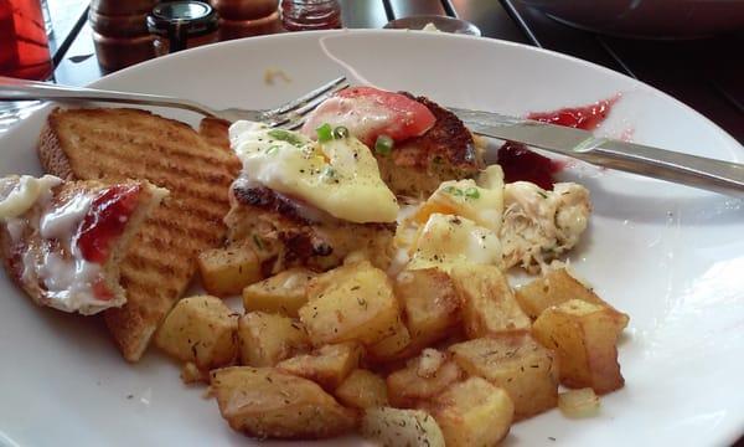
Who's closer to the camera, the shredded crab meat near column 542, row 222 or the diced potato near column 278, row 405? the diced potato
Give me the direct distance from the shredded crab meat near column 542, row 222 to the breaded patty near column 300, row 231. 10.4cm
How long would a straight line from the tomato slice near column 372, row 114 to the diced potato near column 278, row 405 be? 18.4cm
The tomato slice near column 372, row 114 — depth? 53.4cm
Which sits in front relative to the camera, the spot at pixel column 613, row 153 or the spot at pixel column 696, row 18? the spot at pixel column 613, row 153
